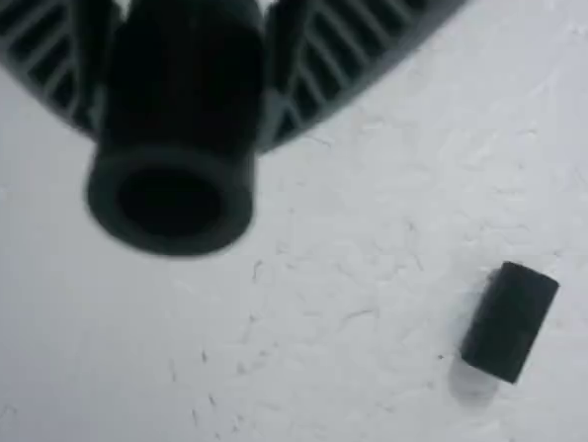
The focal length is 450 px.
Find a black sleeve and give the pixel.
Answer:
(175, 174)

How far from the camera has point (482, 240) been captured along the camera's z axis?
0.766 ft

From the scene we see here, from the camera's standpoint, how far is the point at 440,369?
0.773 ft

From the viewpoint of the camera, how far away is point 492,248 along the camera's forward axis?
0.232 m

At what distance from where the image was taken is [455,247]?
0.779 feet

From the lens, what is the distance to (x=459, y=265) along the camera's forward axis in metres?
0.236

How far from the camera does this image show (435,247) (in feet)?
0.788
